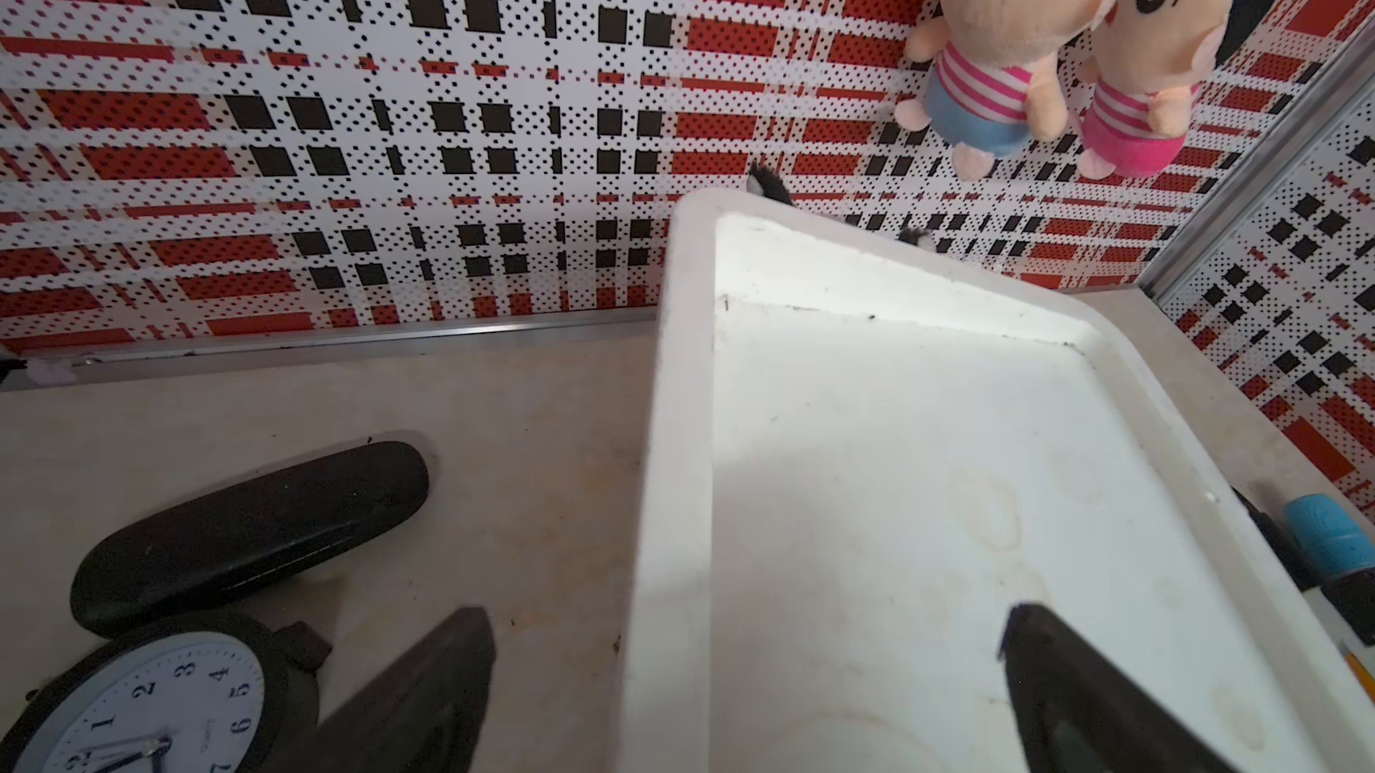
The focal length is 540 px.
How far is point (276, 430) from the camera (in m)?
0.363
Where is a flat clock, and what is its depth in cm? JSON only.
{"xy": [137, 734], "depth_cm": 23.5}
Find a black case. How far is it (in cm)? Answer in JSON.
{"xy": [246, 518], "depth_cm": 29.4}
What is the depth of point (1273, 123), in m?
0.601
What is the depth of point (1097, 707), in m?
0.071
